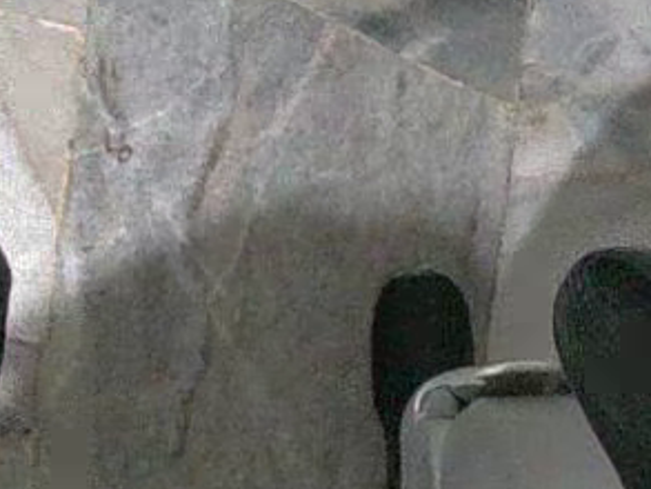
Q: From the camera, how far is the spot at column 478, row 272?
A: about 654mm
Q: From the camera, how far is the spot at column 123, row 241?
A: about 628mm
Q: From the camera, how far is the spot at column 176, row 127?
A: about 627mm
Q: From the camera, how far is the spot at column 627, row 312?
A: about 96mm
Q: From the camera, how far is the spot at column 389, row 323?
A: about 637mm
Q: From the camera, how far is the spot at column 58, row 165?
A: about 619mm
